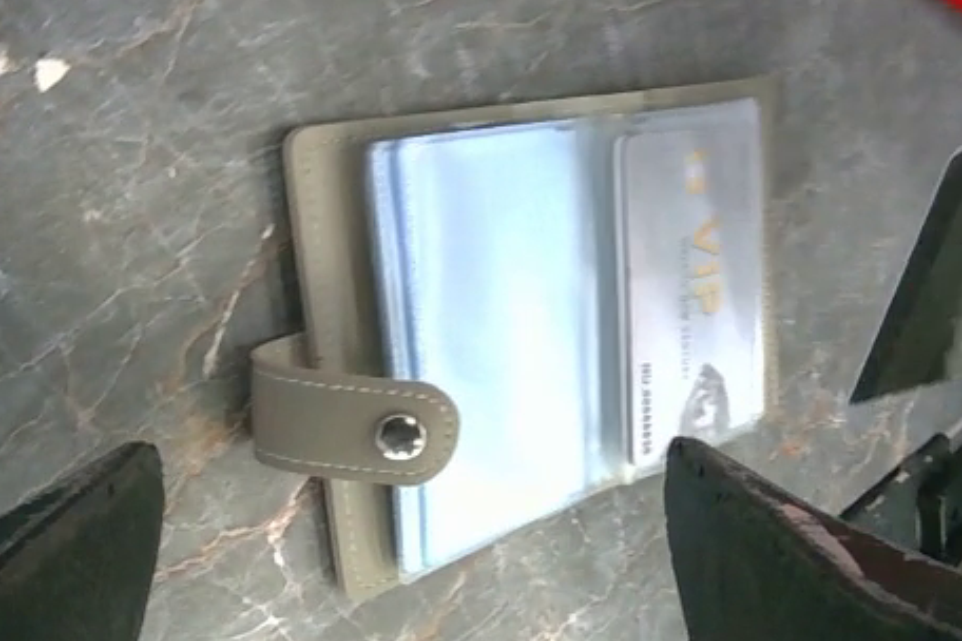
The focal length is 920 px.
the silvery VIP credit card depth along approach from the fingertips: 105 millimeters.
sideways move to the silvery VIP credit card: Right: 72 millimeters.
